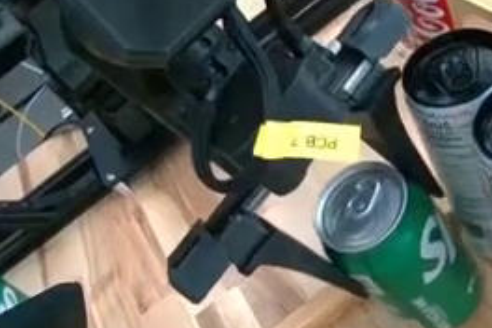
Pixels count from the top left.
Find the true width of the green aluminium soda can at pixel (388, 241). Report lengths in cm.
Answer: 5.8
